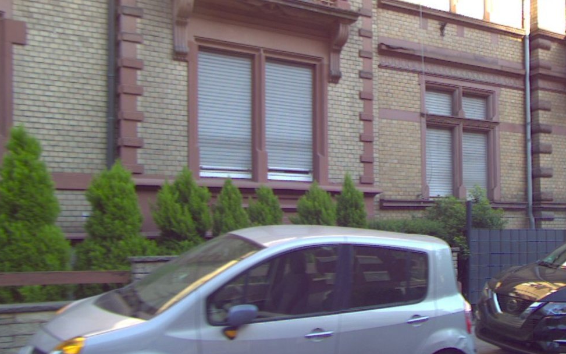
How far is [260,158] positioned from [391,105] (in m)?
3.15

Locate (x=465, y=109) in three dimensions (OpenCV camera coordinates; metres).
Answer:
(4.08, -1.45, 12.58)

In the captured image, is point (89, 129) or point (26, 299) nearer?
point (26, 299)

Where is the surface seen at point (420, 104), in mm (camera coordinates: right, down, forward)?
(2857, -1436, 11700)

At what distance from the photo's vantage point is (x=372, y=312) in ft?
14.6

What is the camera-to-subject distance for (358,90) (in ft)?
35.6

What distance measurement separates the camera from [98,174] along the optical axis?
8.08m

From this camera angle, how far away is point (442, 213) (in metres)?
10.1

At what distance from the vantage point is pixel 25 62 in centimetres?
888

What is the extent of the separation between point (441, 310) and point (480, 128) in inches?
346

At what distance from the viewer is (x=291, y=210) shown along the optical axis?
900 centimetres

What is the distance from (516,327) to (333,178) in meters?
5.13

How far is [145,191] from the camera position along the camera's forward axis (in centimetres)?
915

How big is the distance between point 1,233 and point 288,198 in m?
4.48

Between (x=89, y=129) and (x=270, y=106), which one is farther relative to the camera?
(x=270, y=106)

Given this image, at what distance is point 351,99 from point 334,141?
853 mm

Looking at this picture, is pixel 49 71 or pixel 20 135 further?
pixel 49 71

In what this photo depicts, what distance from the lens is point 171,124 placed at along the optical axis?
9.41 metres

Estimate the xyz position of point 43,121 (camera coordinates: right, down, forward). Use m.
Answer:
(-3.47, -0.76, 8.91)

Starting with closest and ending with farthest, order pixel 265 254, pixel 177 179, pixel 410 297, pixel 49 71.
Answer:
pixel 265 254 < pixel 410 297 < pixel 177 179 < pixel 49 71

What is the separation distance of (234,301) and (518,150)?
1061 centimetres

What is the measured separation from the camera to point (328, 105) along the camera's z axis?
10621 millimetres

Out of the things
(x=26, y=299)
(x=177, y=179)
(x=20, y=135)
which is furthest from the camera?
(x=177, y=179)
